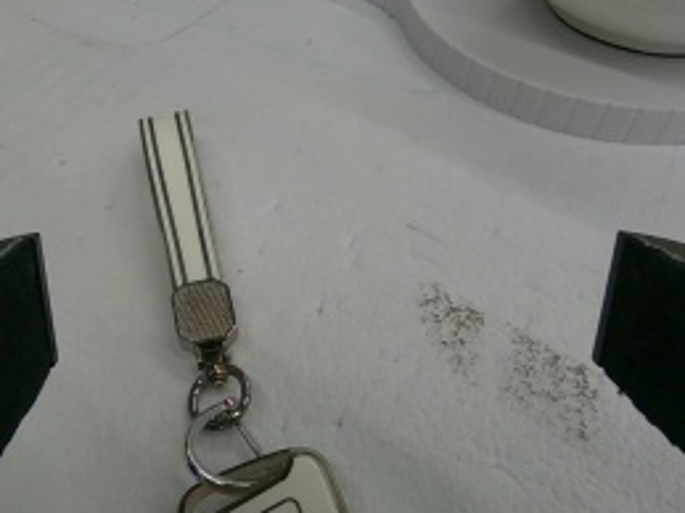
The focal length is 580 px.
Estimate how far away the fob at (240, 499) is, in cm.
12.3
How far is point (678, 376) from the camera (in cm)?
7.7
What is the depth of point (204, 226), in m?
0.167
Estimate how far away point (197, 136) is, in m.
0.215
